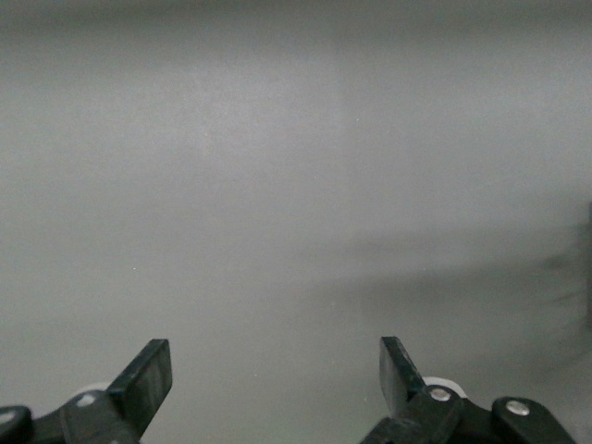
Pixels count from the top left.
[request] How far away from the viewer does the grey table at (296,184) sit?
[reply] 21.6 inches
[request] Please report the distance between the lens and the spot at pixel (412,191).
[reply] 21.5 inches
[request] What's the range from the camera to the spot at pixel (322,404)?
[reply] 24.2 inches
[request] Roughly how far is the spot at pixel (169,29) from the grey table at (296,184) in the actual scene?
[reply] 11.4 inches
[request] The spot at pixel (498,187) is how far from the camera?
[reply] 21.3 inches
